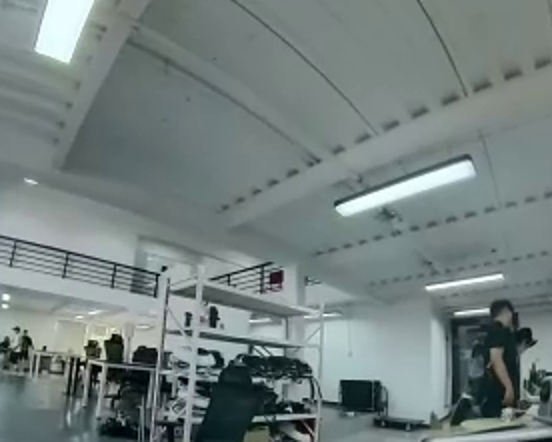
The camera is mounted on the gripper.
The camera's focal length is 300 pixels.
Say whether the spot at pixel x=305, y=249 is located less than 3 metres from the camera that shot this. Answer yes or no. No
I want to know how far the spot at pixel x=377, y=133 is from the spot at pixel x=125, y=159. Give it in meters. Just the number. 2.02
i need the depth for the spot at pixel x=125, y=159
Give it in meters. Just the number. 2.47
Could you work out the distance between the spot at pixel x=297, y=87 and the spot at pixel x=305, y=249 in meters? Just the number. 2.68
The spot at pixel x=171, y=441 is less than 3.9 metres from camera, true? Answer yes or no. Yes
What distance is the spot at pixel x=377, y=133 from the camera at in meters? Just the number. 2.43
Distance, the spot at pixel x=395, y=257 to the spot at pixel x=171, y=441 in meters? Just the number. 3.93
